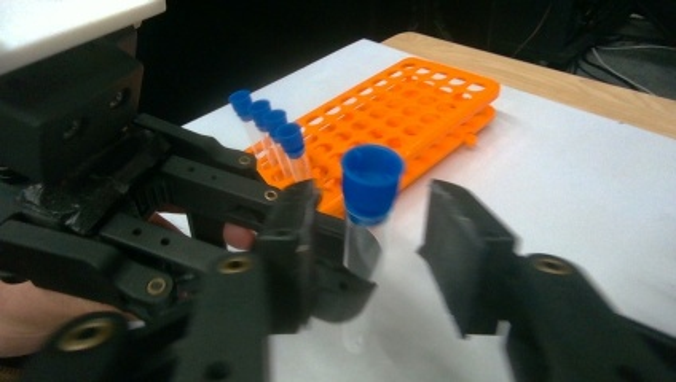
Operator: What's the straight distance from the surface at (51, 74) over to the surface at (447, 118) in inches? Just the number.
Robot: 10.9
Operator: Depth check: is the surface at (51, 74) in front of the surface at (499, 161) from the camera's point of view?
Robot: Yes
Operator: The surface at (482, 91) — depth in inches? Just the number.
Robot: 12.9
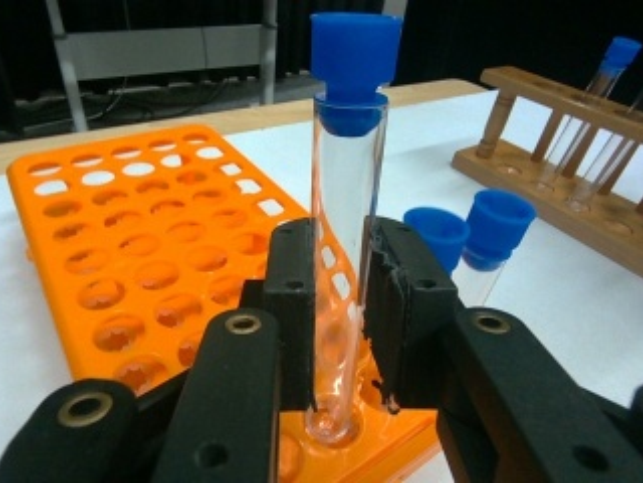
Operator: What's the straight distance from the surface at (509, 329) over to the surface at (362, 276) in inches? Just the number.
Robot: 1.1
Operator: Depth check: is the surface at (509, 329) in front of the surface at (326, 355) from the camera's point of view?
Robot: Yes
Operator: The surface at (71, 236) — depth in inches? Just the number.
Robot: 7.7
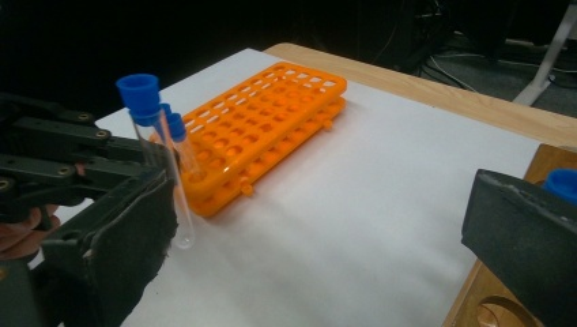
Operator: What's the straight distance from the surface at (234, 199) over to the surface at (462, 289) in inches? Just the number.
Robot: 8.5
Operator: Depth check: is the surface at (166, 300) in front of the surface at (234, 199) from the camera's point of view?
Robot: Yes
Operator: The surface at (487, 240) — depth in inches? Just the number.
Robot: 2.9
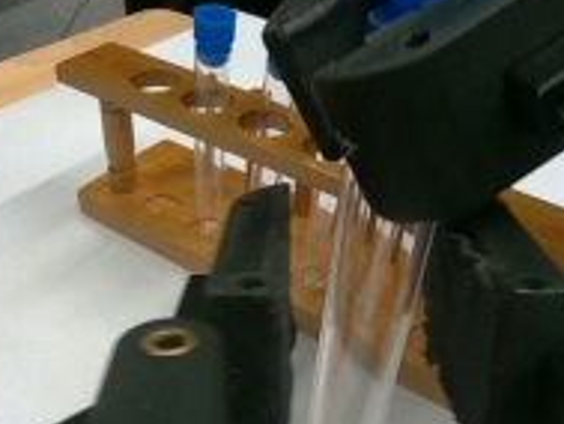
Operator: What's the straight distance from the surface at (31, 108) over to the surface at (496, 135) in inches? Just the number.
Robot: 16.0
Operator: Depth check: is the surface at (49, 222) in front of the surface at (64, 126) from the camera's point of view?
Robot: Yes
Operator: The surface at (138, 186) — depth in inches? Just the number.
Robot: 13.5
